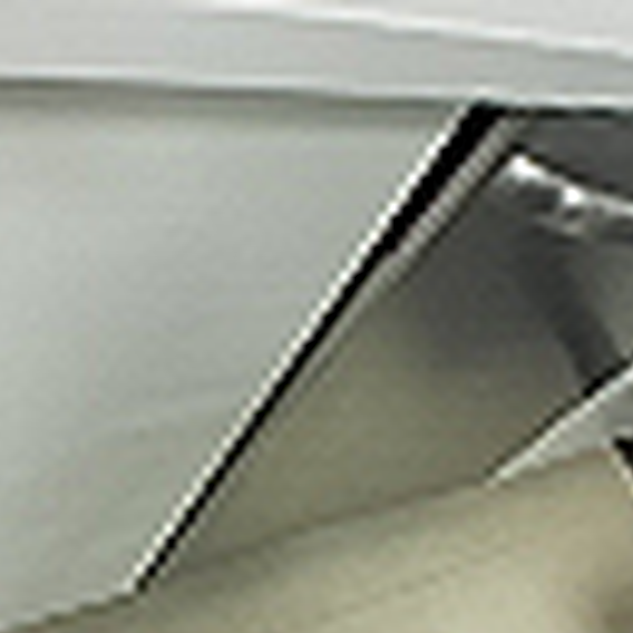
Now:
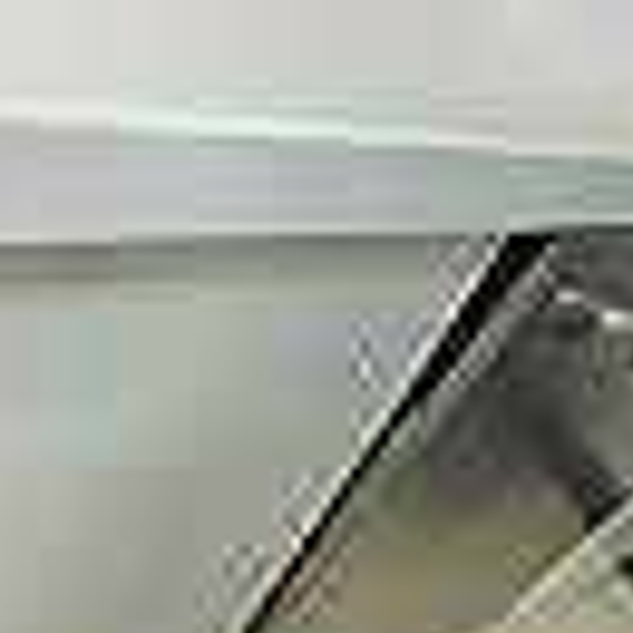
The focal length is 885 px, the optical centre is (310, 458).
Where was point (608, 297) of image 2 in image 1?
[561, 170]
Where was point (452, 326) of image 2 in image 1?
[422, 179]
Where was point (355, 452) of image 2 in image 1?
[336, 285]
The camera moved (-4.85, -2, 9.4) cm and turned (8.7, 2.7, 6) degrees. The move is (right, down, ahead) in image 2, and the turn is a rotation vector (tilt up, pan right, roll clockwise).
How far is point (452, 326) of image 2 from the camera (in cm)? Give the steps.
Match in image 1: (422, 179)
Lens distortion: small
Corrected for the turn = (422, 179) rotated by (-8.7, -2.7, -6) degrees = (355, 314)
Parallax in x = 355 − 452 = -97 px
Pixels from centre = 355 − 310 = 45 px
Depth = (focal length × move right − pixels from centre × move ahead) ÷ parallax = (885 × (-4.85) − 45 × 9.4) ÷ (-97) = (-4292.25 − 423) ÷ (-97) = -4715.25 ÷ (-97) = 48.6 cm
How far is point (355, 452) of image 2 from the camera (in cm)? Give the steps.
Match in image 1: (336, 285)
Lens distortion: small
Corrected for the turn = (336, 285) rotated by (-8.7, -2.7, -6) degrees = (283, 422)
Parallax in x = 283 − 355 = -72 px
Pixels from centre = 283 − 310 = -27 px
Depth = (focal length × move right − pixels from centre × move ahead) ÷ parallax = (885 × (-4.85) − (-27) × 9.4) ÷ (-72) = (-4292.25 − (-253.8)) ÷ (-72) = -4038.45 ÷ (-72) = 56.1 cm
